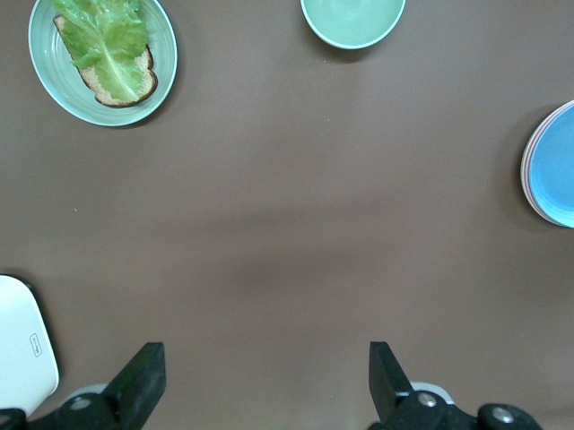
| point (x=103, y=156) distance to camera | 20.8 in |
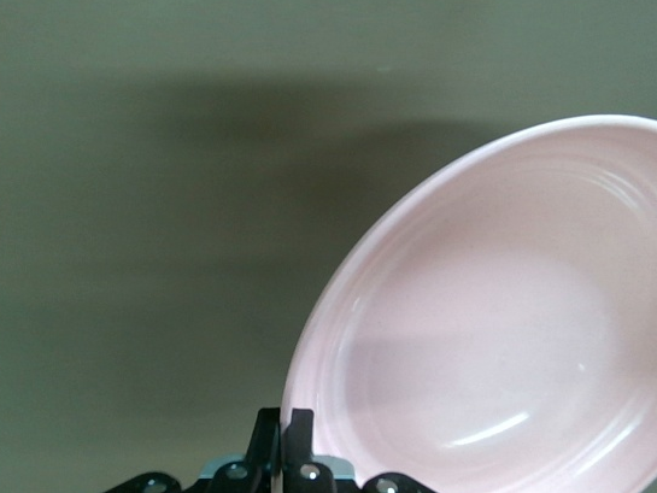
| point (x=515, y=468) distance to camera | 6.7 in |
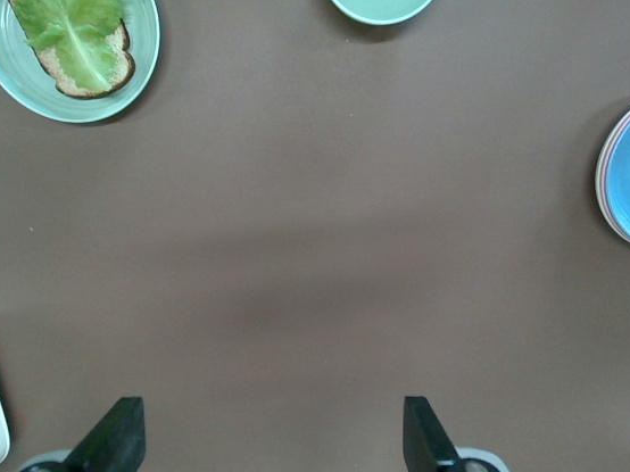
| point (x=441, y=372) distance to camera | 23.6 in |
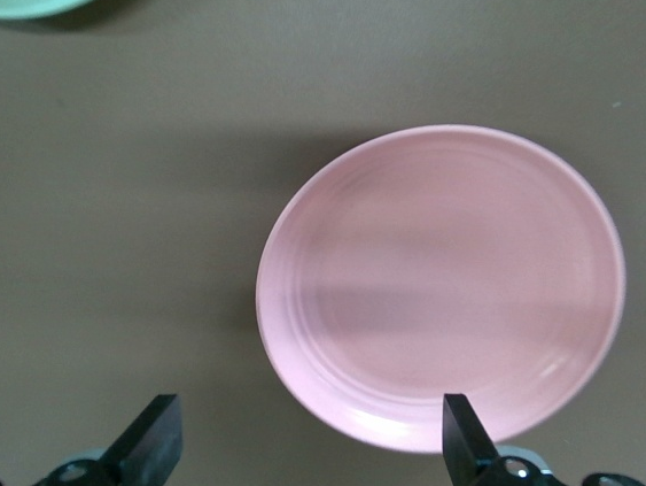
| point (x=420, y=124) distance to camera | 9.1 in |
